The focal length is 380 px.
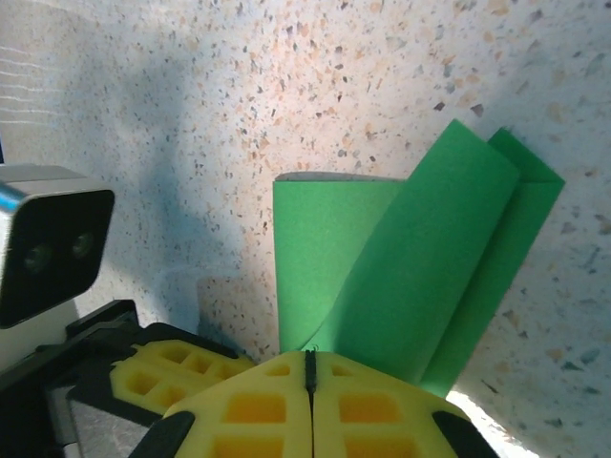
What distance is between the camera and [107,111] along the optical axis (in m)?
0.221

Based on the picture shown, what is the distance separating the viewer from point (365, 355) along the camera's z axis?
8.1 cm

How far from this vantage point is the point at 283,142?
12.0cm

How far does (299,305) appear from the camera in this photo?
12.1 cm

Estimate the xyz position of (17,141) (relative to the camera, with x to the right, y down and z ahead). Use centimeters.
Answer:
(-34.1, -10.8, 43.6)

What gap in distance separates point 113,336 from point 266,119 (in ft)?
0.321

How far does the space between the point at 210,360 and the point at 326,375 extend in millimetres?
80

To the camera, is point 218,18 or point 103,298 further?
point 103,298

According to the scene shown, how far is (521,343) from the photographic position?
7.8 centimetres

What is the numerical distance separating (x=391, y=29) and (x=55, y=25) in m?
0.289

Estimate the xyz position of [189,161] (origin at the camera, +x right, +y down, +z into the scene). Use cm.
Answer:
(-5.1, -3.1, 16.3)

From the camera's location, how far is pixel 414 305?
2.89 inches

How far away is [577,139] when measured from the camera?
66 mm

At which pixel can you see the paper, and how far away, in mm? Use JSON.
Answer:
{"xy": [410, 267], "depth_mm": 72}

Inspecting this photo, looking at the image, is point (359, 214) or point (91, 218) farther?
point (91, 218)

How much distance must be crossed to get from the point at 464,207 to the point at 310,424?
0.045 m

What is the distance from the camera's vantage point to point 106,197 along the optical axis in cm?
13.1

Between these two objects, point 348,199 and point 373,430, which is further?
point 348,199
